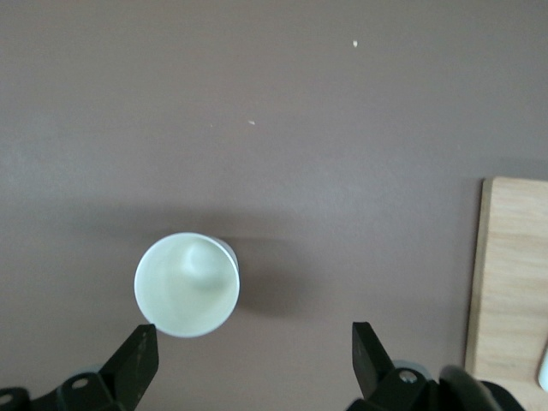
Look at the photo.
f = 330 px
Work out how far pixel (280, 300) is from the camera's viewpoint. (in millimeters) 320 mm.
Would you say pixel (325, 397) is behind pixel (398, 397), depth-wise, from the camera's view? Yep.
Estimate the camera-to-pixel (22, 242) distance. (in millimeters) 324 mm.
